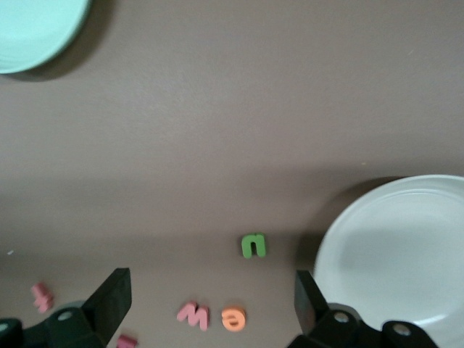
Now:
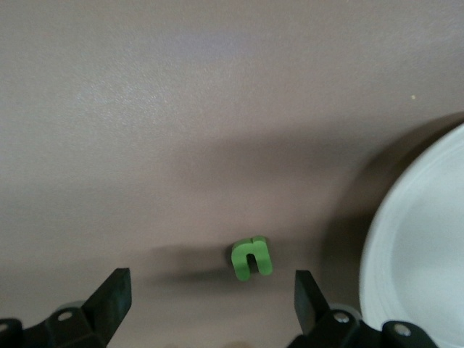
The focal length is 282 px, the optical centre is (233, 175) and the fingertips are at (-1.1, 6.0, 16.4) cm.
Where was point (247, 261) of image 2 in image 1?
[251, 246]
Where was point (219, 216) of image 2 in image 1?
[237, 216]
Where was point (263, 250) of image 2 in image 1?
[261, 241]
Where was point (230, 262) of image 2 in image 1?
[240, 245]
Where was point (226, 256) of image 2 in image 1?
[238, 241]
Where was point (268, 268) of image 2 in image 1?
[263, 253]
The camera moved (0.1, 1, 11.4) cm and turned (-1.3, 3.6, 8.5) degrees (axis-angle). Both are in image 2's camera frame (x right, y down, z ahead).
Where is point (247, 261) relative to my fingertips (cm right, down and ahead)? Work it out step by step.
Match in image 1: (251, 246)
Lens distortion: small
Without the rotation = (251, 246) rotated by (1.3, -3.6, -8.5) degrees = (243, 237)
Shift in y = 237 - 261 = -24 px
Pixels from centre = 237 - 175 = 62 px
Depth = (focal length * move down - pixels from centre * move ahead) / shift = (282 * 1 - 62 * 11.4) / (-24) = (282 - 706.8) / (-24) = -424.8 / (-24) = 17.7 cm
Right of the camera = (x - centre x) * depth / focal length = (247 - 233) * 17.7 / 282 = 0.9 cm
Down from the camera = (y - centre y) * depth / focal length = (261 - 175) * 17.7 / 282 = 5.4 cm
Offset = (right, down, depth) - fingertips = (0.9, 5.4, 17.7) - (-1.1, 6.0, 16.4) = (2.0, -0.6, 1.3) cm
Would closing now pinch that exact spot? maybe
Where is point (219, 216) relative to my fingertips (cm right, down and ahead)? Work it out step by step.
Match in image 1: (237, 216)
Lens distortion: small
Without the rotation = (237, 216) rotated by (1.3, -3.6, -8.5) degrees = (225, 210)
Shift in x = 225 - 219 = 6 px, too small to triangulate
Estimated depth: about 17.7 cm
Right of the camera = (x - centre x) * depth / focal length = (219 - 233) * 17.7 / 282 = -0.9 cm
Down from the camera = (y - centre y) * depth / focal length = (216 - 175) * 17.7 / 282 = 2.6 cm
Offset = (right, down, depth) - fingertips = (-0.9, 2.6, 17.7) - (-1.1, 6.0, 16.4) = (0.2, -3.4, 1.3) cm
Would closing now pinch that exact spot? no
